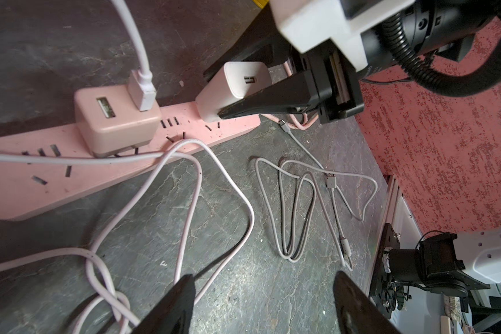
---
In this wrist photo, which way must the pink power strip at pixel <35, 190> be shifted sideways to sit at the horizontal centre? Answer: right
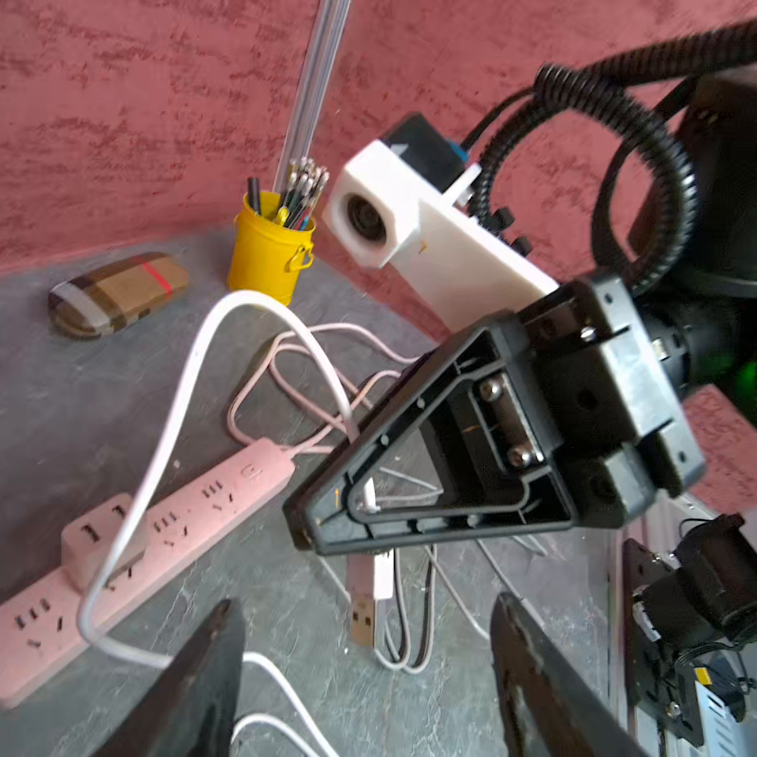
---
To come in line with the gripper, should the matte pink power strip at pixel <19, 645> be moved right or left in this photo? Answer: right
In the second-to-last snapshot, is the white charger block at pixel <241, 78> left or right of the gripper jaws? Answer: left
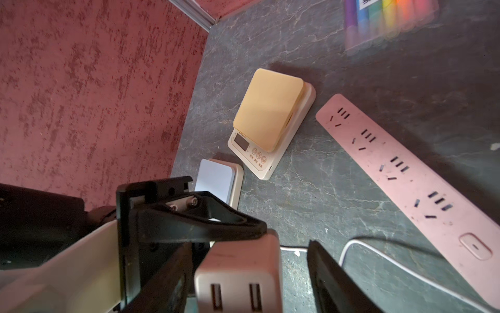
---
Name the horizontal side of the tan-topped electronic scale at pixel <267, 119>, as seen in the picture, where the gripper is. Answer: left
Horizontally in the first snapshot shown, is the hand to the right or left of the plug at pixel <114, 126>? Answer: right
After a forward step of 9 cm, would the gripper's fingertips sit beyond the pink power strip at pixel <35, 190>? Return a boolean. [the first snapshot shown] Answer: true
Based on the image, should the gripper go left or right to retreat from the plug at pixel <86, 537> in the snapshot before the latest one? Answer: right
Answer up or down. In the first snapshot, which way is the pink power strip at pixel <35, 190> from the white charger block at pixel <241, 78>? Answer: down
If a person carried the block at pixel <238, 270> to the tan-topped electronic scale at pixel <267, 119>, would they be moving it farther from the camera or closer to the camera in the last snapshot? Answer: farther
